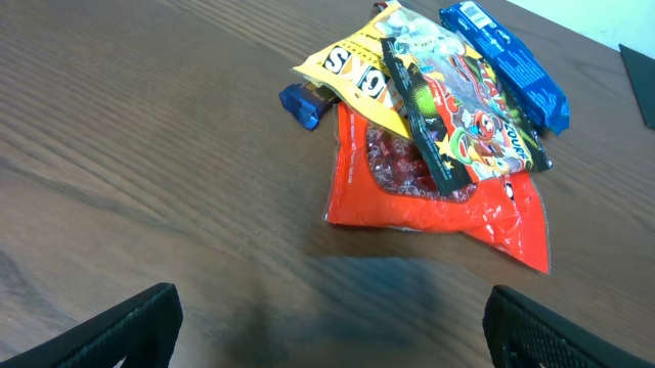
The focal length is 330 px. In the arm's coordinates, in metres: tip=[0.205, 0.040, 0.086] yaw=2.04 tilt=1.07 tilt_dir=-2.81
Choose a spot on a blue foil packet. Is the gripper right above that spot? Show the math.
Blue foil packet: pixel (467, 20)
Going straight down, the gripper lands at: (282, 349)
Error right in the image ≈ 0.165 m
Error up in the image ≈ 0.318 m
Image right, in the arm's axes = (cos(yaw), sin(yaw)) = (cos(2.04), sin(2.04)) = (-0.452, 0.892)
Image up, in the arm's axes = (-sin(yaw), cos(yaw)) = (-0.892, -0.452)
Move = error right × image right + error up × image up = 0.165 × (-0.452, 0.892) + 0.318 × (-0.892, -0.452) = (-0.358, 0.003) m
New position = tip + move = (0.205, 0.040) + (-0.358, 0.003) = (-0.153, 0.043) m
Length of the move = √((-0.358)² + 0.003²) = 0.358 m
Lined up (within 0.02 m)? 0.358 ≥ 0.02, so no
